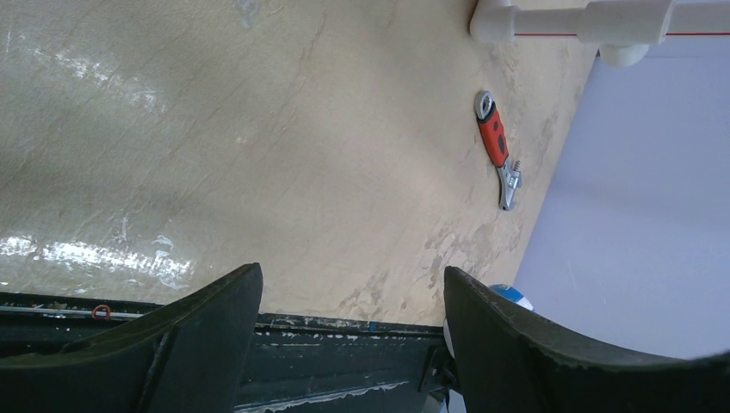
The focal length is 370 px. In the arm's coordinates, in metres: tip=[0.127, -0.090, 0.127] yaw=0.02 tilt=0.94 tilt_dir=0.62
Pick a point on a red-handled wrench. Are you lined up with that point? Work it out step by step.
Red-handled wrench: at (485, 107)
Spot straight below the gripper: (201, 198)
Offset right in the picture ≈ 0.371 m
Offset up in the picture ≈ 0.030 m
Picture right, in the arm's axes = (cos(yaw), sin(yaw)) = (cos(0.02), sin(0.02)) = (1.000, 0.020)
Picture up, in the arm's axes = (-sin(yaw), cos(yaw)) = (-0.020, 1.000)
Move = offset right × picture right + offset up × picture up = 0.371 × (1.000, 0.020) + 0.030 × (-0.020, 1.000) = (0.370, 0.037) m
Goal = tip + move = (0.127, -0.090) + (0.370, 0.037) = (0.497, -0.053) m
Length of the move = √(0.370² + 0.037²) = 0.372 m
Lined up (within 0.02 m)? 0.372 ≥ 0.02, so no
